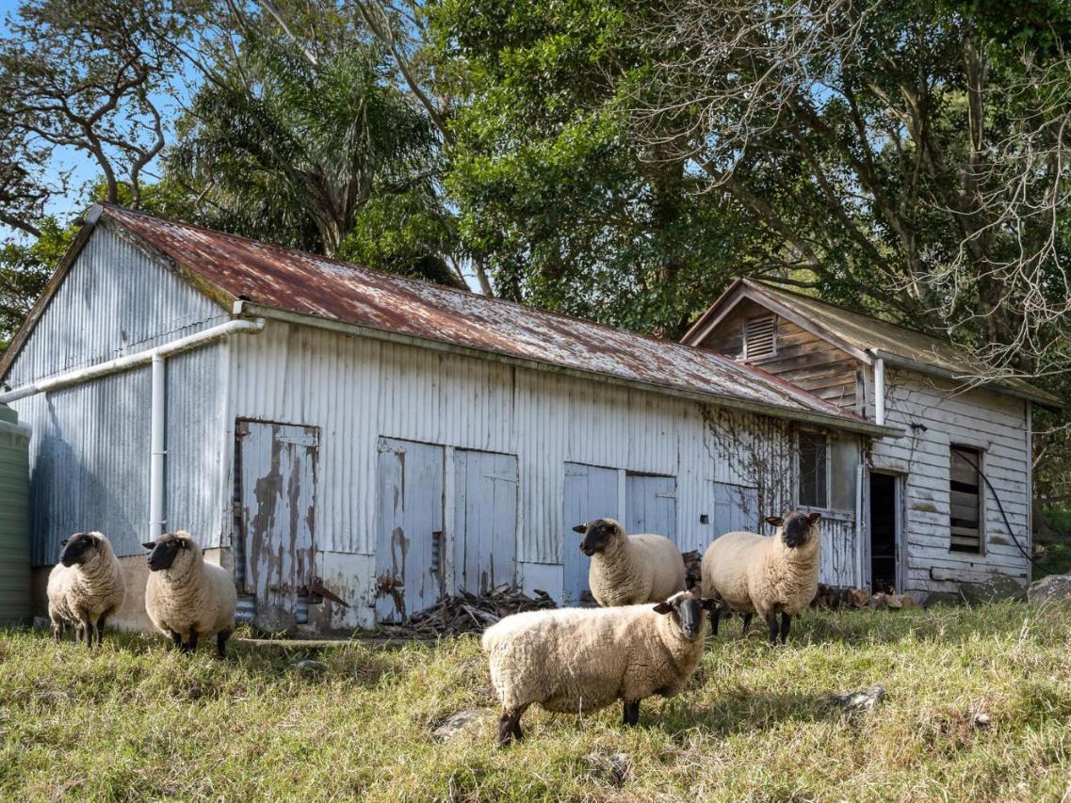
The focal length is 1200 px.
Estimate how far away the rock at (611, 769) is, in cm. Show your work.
Edges: (586, 762), (631, 762)
Physical size ≈ 30.8 cm
Apparent size = 631 - 586 = 45 px
Depth = focal length * physical size / apparent size = 1200 * 30.8 / 45 = 821.3 cm
